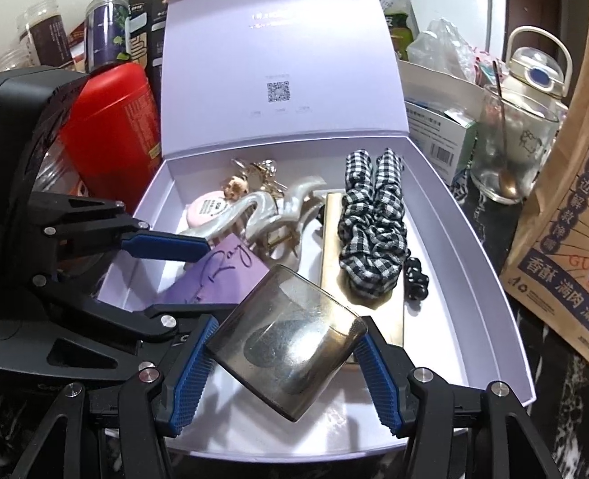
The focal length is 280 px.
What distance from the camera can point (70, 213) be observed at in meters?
0.12

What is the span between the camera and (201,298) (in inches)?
6.28

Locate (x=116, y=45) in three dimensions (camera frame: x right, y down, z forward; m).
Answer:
(-0.185, -0.207, 0.194)

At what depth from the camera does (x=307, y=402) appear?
0.08 meters

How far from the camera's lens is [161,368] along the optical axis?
7.6 cm

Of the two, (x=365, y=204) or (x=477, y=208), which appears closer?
(x=365, y=204)

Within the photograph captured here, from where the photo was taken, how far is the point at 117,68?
176mm

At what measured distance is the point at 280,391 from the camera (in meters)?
0.08

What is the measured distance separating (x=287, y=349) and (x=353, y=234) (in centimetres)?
6.3

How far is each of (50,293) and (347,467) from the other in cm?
16.6

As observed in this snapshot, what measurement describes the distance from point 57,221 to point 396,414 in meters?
0.18

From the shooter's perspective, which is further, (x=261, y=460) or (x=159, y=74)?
(x=159, y=74)

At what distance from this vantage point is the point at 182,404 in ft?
0.21

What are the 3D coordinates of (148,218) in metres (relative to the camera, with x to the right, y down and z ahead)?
(-0.113, -0.017, 0.195)

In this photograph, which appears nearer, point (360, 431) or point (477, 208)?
point (360, 431)

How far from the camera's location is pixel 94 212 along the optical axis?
14.0 centimetres

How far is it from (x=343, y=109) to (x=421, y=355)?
19.6 centimetres

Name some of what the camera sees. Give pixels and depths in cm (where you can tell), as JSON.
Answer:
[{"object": "gold case", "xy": [332, 253]}, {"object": "lilac box", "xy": [500, 300], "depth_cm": 11.1}, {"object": "smoky plastic cup", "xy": [289, 344], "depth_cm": 8.5}]
